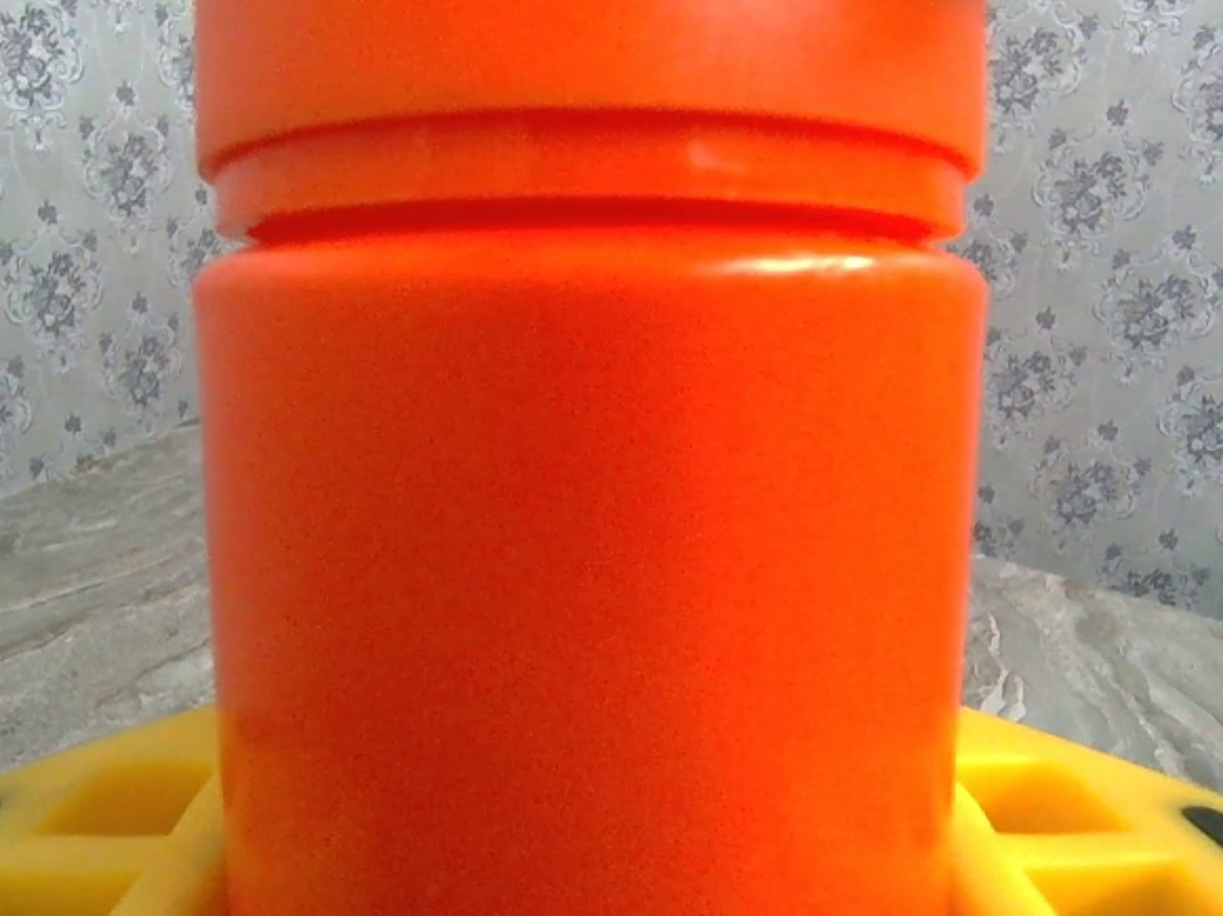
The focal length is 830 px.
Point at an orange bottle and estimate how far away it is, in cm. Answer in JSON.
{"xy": [590, 337], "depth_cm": 4.2}
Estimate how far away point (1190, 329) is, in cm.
51.4
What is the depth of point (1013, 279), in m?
0.540
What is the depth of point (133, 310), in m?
0.534
